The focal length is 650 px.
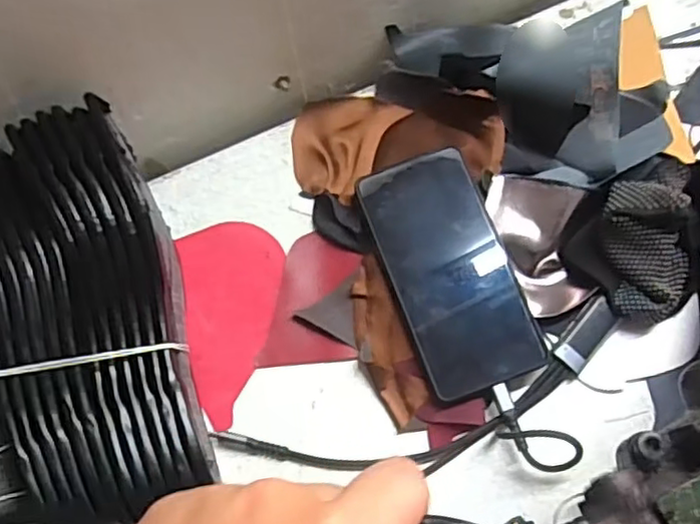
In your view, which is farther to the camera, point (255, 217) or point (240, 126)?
point (240, 126)

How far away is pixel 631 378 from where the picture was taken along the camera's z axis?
411 mm

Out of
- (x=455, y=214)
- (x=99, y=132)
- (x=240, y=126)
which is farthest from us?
(x=240, y=126)

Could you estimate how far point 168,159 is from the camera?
524mm

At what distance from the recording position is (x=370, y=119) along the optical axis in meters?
0.488

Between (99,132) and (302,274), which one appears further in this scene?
(302,274)

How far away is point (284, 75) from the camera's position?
0.507 meters

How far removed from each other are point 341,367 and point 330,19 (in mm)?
241

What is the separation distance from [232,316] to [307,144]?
0.136 meters

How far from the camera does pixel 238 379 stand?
42.7 centimetres

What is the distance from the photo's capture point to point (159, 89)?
460 mm

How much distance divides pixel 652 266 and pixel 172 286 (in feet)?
0.977

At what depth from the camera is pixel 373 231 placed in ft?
1.443

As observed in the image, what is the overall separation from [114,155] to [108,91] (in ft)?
0.224

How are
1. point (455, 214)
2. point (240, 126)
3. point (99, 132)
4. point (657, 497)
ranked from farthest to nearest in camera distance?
1. point (240, 126)
2. point (455, 214)
3. point (99, 132)
4. point (657, 497)

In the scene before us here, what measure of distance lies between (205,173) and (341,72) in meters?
0.135

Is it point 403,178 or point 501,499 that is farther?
point 403,178

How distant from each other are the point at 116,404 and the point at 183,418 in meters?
0.038

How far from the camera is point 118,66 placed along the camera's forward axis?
1.384 feet

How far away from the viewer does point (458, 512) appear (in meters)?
0.394

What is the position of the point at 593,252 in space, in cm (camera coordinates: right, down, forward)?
(16.1, -0.5, 42.2)

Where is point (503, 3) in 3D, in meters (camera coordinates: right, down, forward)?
(0.126, -0.205, 0.547)

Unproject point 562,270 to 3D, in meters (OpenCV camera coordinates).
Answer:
(0.146, 0.007, 0.438)
